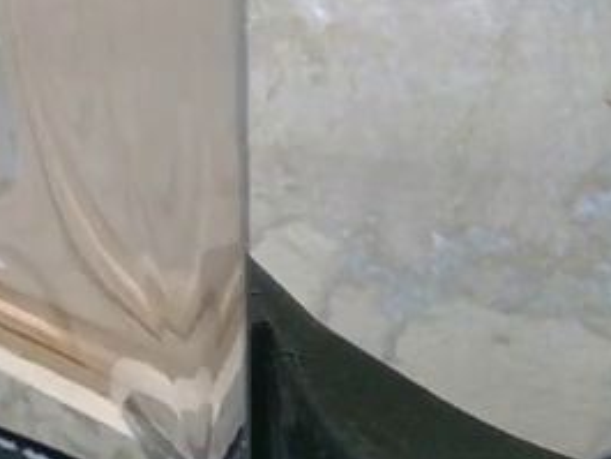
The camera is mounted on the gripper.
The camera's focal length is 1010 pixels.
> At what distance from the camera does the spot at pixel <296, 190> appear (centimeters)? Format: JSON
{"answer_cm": 25.3}
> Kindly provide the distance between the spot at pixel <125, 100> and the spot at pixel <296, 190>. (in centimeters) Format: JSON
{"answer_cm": 5.5}
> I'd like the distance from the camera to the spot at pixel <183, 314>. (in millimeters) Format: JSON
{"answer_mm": 305}
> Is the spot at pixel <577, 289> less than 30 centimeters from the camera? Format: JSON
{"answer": true}
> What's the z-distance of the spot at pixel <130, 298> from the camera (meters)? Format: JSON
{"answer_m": 0.318}
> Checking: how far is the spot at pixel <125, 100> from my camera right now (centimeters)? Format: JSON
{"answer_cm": 26.9}
